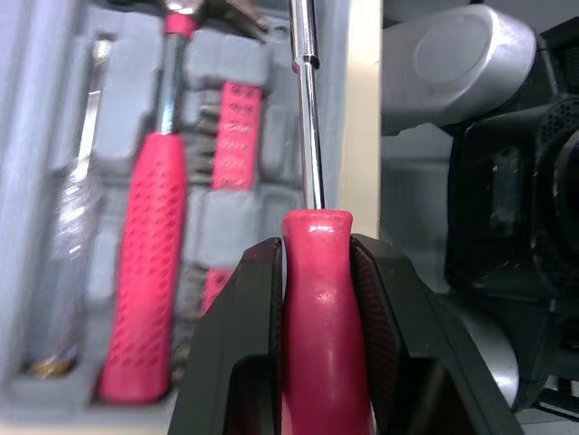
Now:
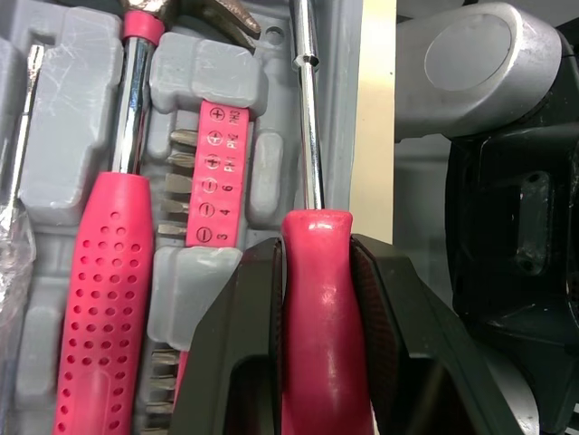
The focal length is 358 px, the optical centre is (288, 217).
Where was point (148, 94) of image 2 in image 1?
[184, 77]
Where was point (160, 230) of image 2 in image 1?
[193, 179]
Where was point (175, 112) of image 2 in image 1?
[204, 91]
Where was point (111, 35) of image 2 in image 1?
[157, 33]
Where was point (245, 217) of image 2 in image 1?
[258, 171]
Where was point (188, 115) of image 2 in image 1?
[214, 93]
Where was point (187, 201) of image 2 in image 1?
[213, 156]
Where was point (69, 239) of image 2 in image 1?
[125, 184]
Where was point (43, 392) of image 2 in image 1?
[106, 298]
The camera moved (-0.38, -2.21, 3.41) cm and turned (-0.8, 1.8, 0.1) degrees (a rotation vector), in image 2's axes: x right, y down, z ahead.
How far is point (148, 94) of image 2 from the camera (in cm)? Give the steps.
In image 1: (184, 77)
Lens distortion: small
Corrected for the turn = (184, 77) rotated by (0.8, -1.8, -0.1) degrees = (171, 70)
Disparity in y = 70 - 94 = -24 px
Pixels from centre = 70 - 217 = -147 px
Depth = (focal length · move down - pixels from centre · move ahead) / disparity = (358 · (-2.21) - (-147) · 3.41) / (-24) = (-791.18 - (-501.27)) / (-24) = -289.91 / (-24) = 12.1 cm
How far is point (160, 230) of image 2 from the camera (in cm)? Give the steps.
In image 1: (193, 179)
Lens distortion: small
Corrected for the turn = (193, 179) rotated by (0.8, -1.8, -0.1) degrees = (181, 174)
Disparity in y = 174 - 230 = -56 px
Pixels from centre = 174 - 217 = -43 px
Depth = (focal length · move down - pixels from centre · move ahead) / disparity = (358 · (-2.21) - (-43) · 3.41) / (-56) = (-791.18 - (-146.63)) / (-56) = -644.55 / (-56) = 11.5 cm
